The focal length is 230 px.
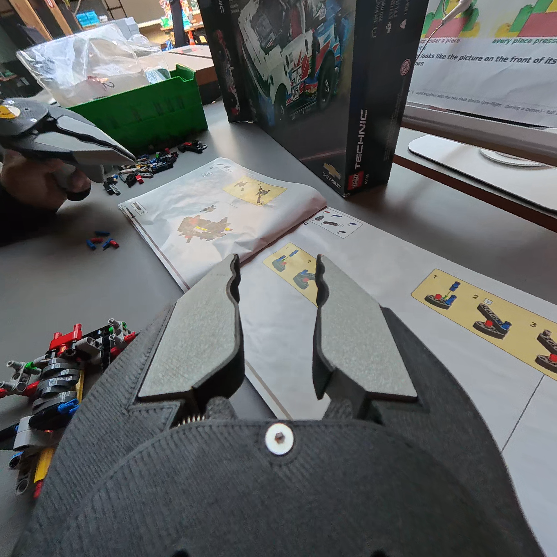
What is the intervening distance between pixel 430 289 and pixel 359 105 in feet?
0.60

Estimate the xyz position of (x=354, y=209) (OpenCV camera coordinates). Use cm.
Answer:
(9.0, -8.1, 27.7)

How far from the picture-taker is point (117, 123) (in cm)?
47.0

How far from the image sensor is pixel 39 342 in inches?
8.77

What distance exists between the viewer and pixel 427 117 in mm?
244

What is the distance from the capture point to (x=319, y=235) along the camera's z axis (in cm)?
25.1

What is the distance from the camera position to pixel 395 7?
18.3 centimetres

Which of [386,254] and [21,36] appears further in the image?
[21,36]

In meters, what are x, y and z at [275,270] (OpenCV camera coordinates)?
(-0.003, -0.008, 0.229)

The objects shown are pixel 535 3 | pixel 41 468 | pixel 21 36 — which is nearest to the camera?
pixel 41 468

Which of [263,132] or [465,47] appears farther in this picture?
[263,132]

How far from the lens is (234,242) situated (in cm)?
25.1

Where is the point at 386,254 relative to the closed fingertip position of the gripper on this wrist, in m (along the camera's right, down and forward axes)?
(0.103, -0.008, 0.069)

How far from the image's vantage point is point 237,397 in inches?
6.47

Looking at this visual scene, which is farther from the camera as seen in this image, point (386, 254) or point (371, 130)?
point (371, 130)

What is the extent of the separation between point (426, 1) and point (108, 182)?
1.609ft

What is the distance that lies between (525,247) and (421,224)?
8.4cm

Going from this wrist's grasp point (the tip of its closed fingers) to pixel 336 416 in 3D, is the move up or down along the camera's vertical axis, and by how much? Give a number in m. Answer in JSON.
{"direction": "down", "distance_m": 0.048}

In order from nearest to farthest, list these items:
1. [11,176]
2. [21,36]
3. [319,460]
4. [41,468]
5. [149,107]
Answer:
[319,460] < [41,468] < [11,176] < [149,107] < [21,36]

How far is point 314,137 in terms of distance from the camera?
309mm

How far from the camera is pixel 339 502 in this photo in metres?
0.04

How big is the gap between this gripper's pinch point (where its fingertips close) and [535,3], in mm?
295

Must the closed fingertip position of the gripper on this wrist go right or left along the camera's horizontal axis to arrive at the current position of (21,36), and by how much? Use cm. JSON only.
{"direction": "left", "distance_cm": 446.7}

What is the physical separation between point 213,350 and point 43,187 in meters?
0.43

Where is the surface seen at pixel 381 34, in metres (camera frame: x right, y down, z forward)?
(0.084, -0.200, 0.191)

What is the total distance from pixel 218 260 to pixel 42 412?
160 mm

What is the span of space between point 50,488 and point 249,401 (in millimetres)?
126
